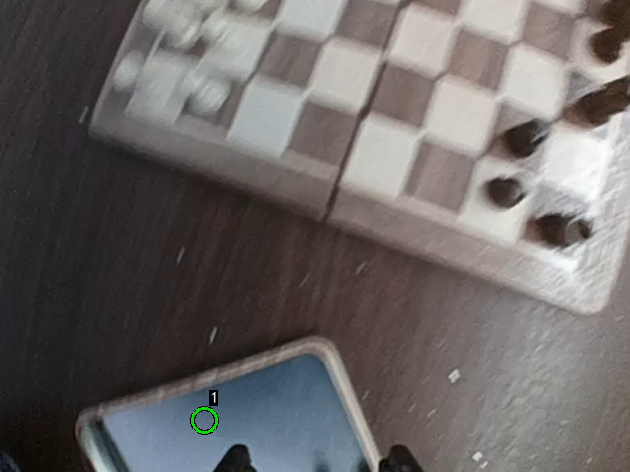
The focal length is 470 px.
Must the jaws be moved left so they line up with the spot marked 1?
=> Yes.
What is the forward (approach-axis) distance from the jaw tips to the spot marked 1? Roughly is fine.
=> Approximately 11 centimetres.
